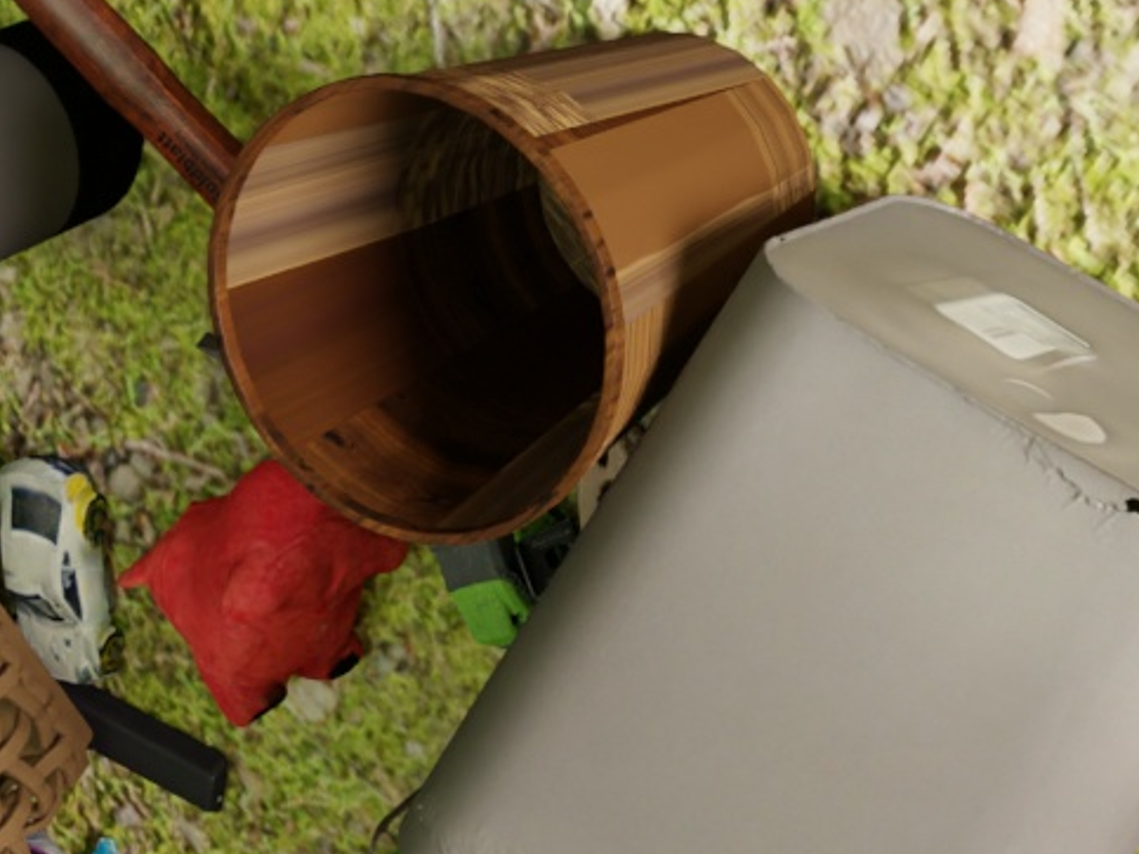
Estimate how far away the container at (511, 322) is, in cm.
65.2
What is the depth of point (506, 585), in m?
0.748
